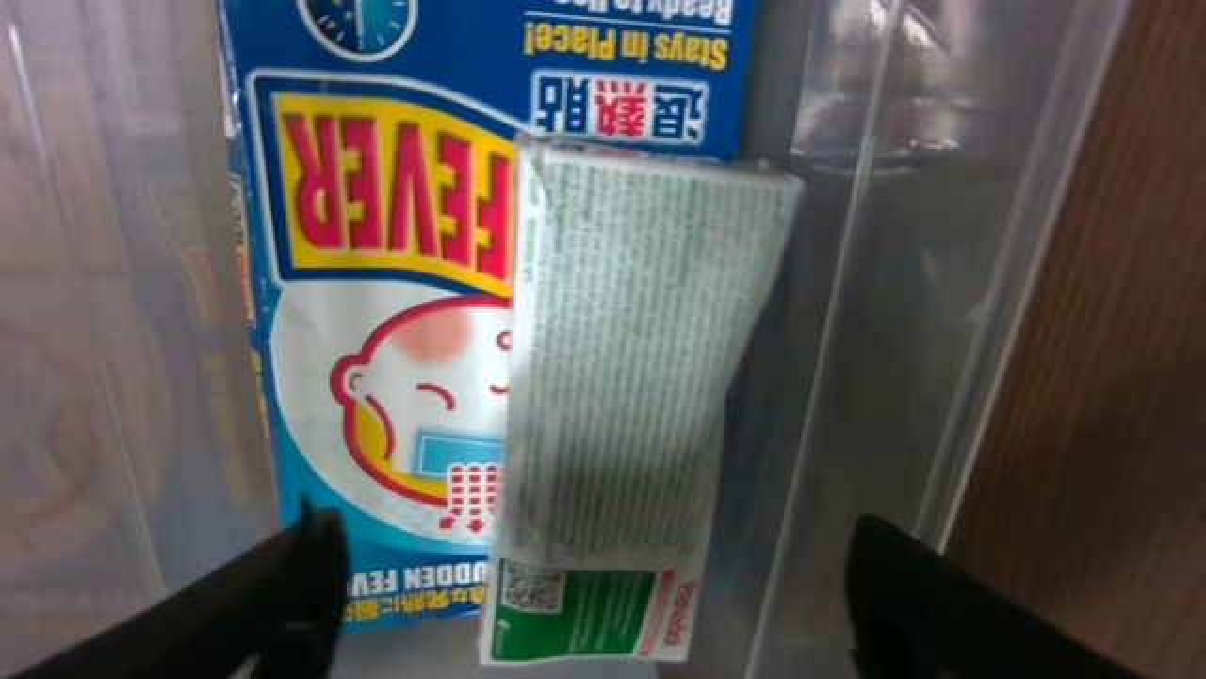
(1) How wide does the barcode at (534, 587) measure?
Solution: 1.4 cm
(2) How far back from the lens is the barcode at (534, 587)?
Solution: Roughly 13.8 cm from the viewpoint.
